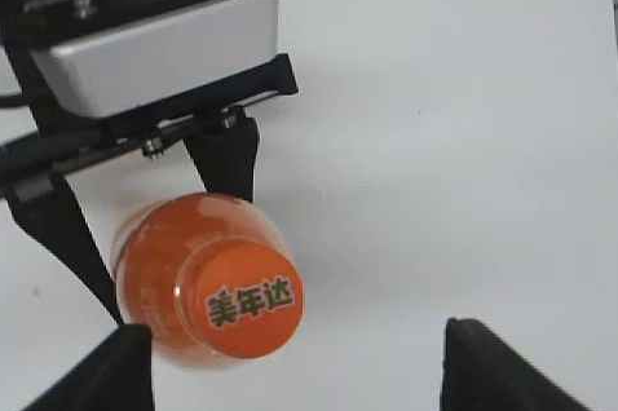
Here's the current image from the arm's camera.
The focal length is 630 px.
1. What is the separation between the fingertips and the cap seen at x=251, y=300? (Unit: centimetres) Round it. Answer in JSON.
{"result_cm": 4}
